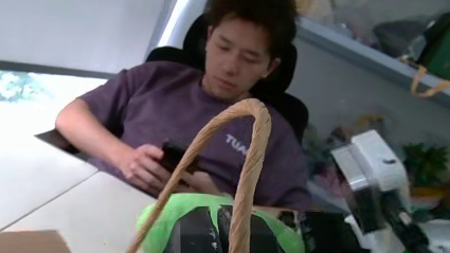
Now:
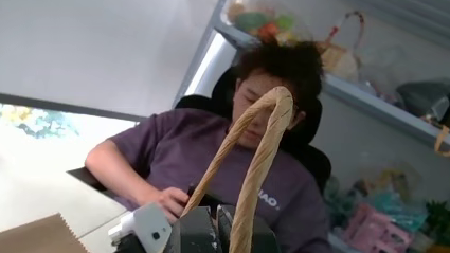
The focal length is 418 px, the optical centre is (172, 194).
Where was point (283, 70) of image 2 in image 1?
[255, 14]
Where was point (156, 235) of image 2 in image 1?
moved
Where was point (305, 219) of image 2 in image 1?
[284, 169]
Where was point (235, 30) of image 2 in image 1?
out of view
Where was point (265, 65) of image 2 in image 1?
[237, 10]
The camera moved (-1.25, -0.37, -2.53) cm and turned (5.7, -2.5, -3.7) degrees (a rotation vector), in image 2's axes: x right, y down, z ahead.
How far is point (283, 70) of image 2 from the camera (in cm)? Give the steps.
Match in image 1: (255, 14)
Lens distortion: small
Without the rotation = (255, 14) rotated by (-5.7, 2.5, 3.7) degrees = (281, 66)
Shift in y = 66 - 70 = -4 px, too small to triangulate
Depth by eye ≈ 93.4 cm
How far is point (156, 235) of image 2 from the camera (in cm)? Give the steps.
Match in image 1: it moved, so can't triangulate
Depth by eye ≈ 33.2 cm
